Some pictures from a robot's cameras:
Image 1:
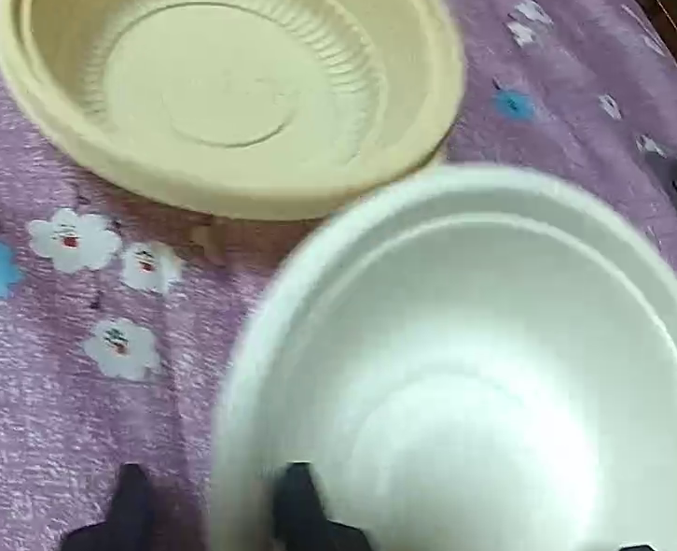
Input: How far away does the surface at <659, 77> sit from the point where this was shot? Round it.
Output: 40 centimeters
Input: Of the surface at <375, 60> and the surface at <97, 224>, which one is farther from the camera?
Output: The surface at <375, 60>
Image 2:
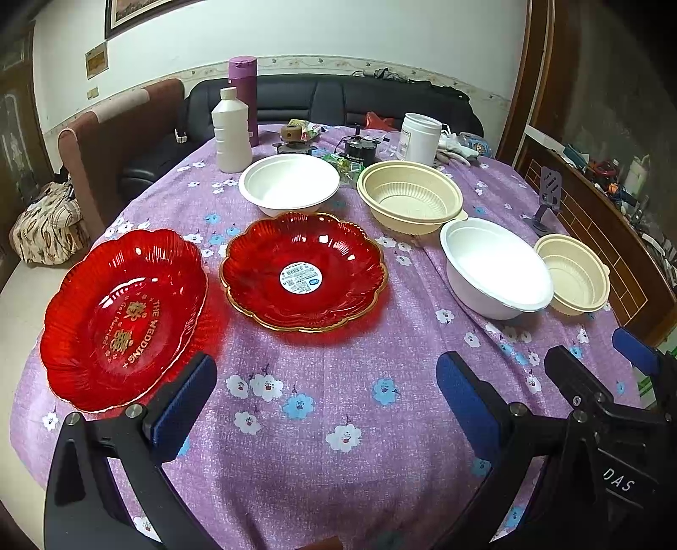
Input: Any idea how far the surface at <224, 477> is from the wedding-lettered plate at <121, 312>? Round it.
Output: 20 centimeters
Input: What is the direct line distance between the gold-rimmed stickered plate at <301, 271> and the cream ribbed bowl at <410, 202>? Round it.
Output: 21 centimeters
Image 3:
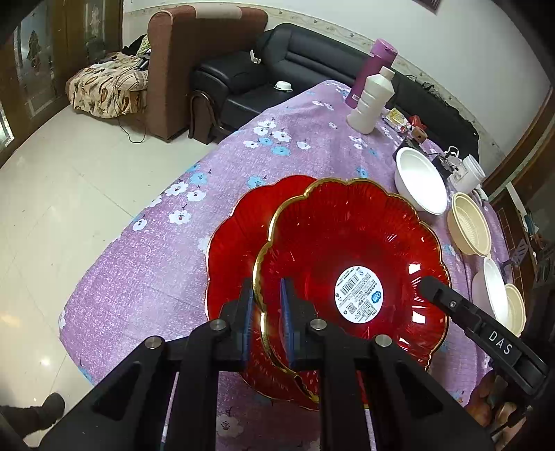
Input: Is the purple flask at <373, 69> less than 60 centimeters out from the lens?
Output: Yep
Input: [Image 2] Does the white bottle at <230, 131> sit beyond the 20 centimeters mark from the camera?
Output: Yep
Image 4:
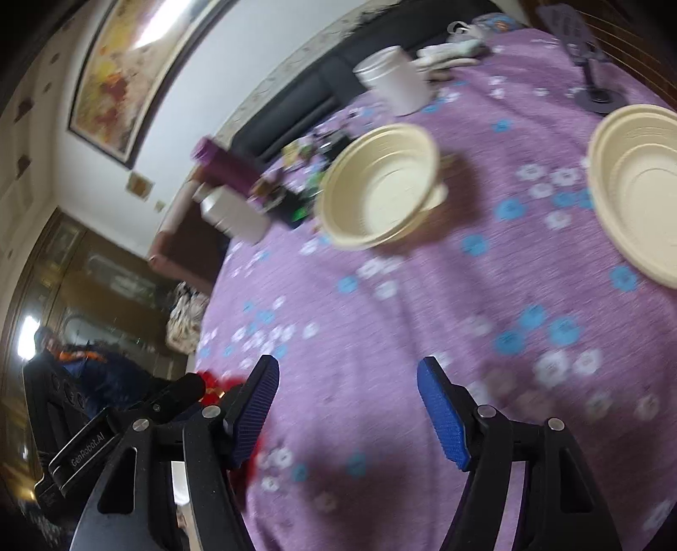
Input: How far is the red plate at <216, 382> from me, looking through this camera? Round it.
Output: 29 centimeters
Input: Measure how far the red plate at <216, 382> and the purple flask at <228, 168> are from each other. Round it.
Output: 44 centimeters
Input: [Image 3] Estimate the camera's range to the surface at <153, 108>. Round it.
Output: 106 centimeters
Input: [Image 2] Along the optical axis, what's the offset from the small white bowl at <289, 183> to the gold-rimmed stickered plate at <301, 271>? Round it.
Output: -9 centimeters
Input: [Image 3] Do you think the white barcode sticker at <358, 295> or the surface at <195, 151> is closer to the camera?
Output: The white barcode sticker at <358, 295>
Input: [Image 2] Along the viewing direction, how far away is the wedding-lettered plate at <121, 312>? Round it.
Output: 22 centimeters
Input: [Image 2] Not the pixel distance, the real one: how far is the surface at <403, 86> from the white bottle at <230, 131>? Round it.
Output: 134 centimeters
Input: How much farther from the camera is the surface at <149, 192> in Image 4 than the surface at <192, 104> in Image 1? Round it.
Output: 168 centimeters
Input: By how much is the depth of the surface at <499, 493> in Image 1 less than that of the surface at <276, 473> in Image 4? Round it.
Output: 7 centimeters
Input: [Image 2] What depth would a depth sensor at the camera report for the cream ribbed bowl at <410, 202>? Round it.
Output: 37 centimeters
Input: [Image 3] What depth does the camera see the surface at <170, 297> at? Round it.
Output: 15 centimeters
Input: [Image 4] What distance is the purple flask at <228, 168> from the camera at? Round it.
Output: 49 centimeters
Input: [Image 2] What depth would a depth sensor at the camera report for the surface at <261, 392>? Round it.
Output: 19 centimeters
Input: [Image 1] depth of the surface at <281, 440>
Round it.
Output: 12 centimeters
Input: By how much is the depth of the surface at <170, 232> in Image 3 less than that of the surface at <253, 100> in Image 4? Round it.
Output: 111 centimeters
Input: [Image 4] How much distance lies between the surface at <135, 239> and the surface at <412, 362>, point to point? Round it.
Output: 355 centimeters
